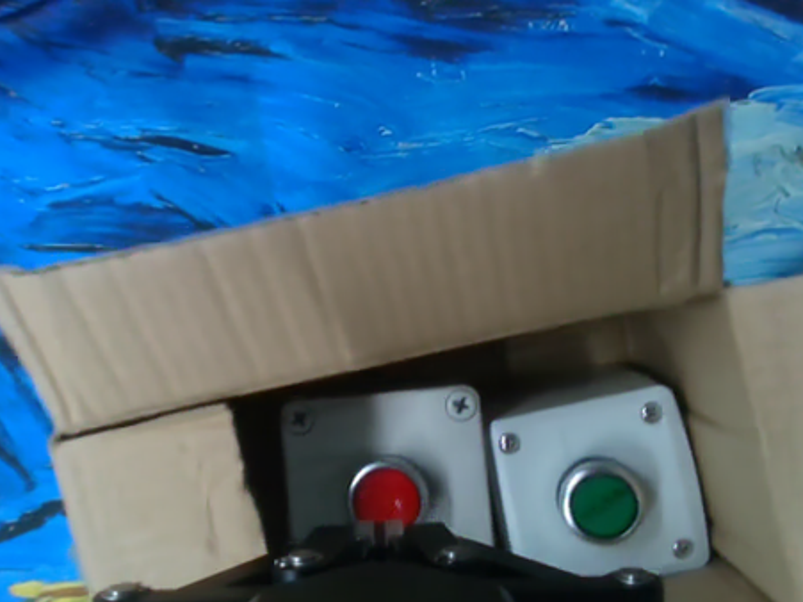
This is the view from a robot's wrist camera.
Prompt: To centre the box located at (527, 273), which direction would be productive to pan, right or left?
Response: right

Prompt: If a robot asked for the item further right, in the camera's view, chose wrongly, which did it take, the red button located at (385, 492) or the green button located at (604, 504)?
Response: the red button

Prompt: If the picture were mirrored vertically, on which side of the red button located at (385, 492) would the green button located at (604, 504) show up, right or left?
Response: right

